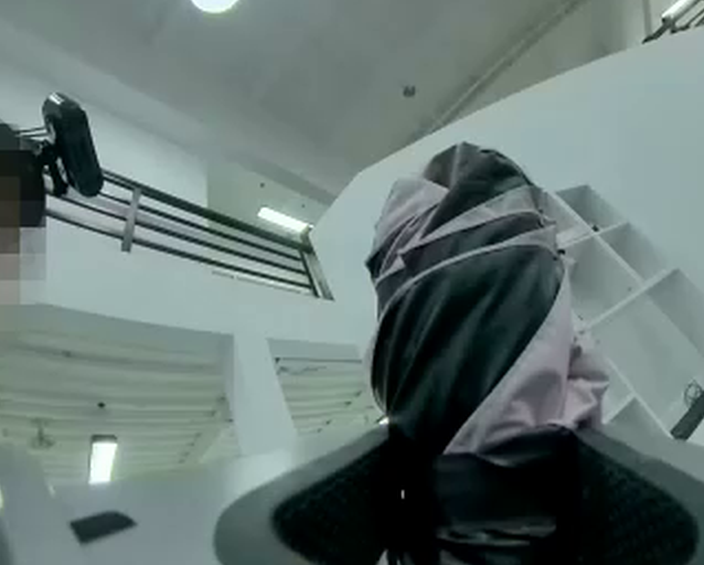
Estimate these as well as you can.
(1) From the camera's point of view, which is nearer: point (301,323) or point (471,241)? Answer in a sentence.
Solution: Looking at point (301,323) and point (471,241), the camera sits closer to point (471,241).
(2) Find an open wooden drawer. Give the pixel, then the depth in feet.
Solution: I can't see the open wooden drawer here.
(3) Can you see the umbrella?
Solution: Yes
